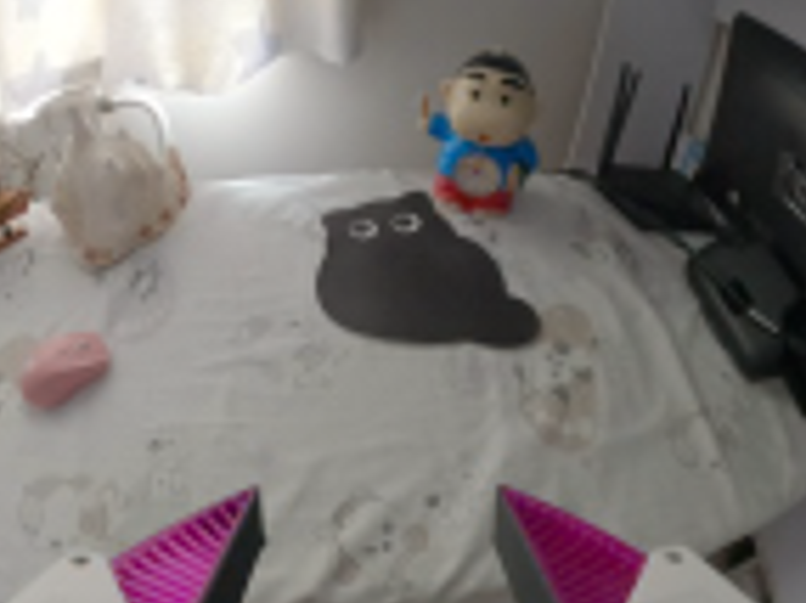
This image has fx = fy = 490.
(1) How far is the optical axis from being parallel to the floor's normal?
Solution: 44°.
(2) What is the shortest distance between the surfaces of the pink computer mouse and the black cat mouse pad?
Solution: 218 millimetres.
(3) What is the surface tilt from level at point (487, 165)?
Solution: 86°.
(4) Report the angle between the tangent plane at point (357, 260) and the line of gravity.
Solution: 89°.
